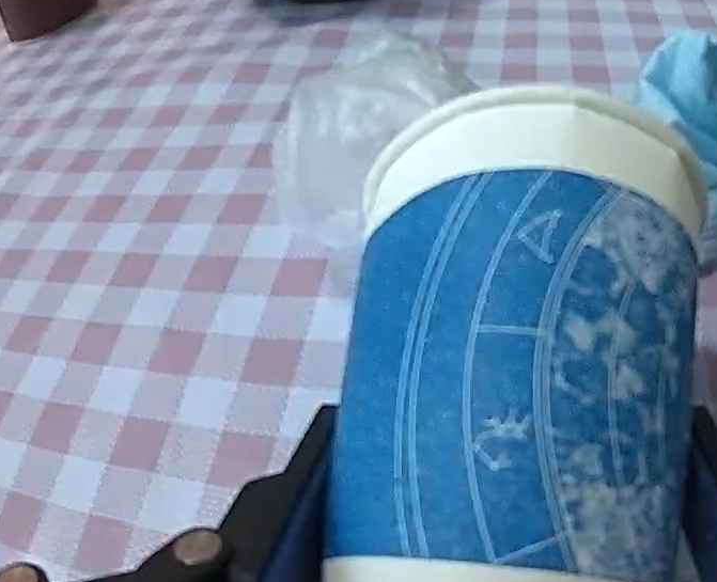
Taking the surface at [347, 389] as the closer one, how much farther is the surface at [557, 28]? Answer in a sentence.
The extra depth of the surface at [557, 28] over the surface at [347, 389] is 16.7 centimetres.

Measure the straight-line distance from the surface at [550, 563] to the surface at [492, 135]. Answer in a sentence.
The surface at [550, 563] and the surface at [492, 135] sit about 6.5 centimetres from each other.

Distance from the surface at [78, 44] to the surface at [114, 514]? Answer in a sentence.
The Euclidean distance from the surface at [114, 514] to the surface at [78, 44] measures 30.6 centimetres.

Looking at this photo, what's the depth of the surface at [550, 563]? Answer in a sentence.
Relative to the camera, the surface at [550, 563] sits at a depth of 7.1 centimetres.

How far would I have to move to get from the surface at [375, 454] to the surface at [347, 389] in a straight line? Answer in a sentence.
Measured point to point, the surface at [375, 454] and the surface at [347, 389] are 1.6 centimetres apart.

